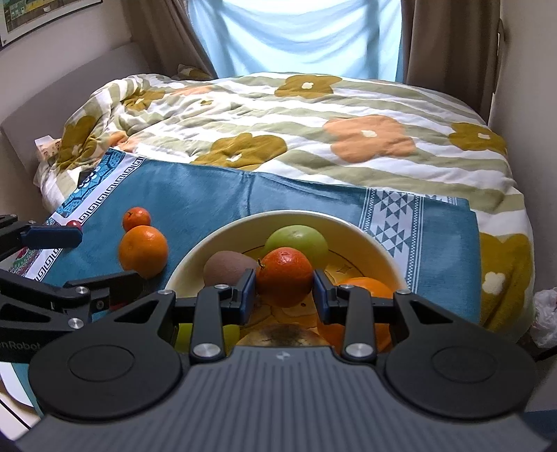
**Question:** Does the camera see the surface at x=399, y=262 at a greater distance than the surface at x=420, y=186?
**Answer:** No.

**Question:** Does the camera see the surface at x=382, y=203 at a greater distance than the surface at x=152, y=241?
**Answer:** Yes.

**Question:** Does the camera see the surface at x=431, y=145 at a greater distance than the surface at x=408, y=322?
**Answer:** Yes.

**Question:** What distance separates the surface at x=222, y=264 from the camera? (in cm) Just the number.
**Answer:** 20.9

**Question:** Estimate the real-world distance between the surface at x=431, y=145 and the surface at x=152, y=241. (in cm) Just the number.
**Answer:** 76.1

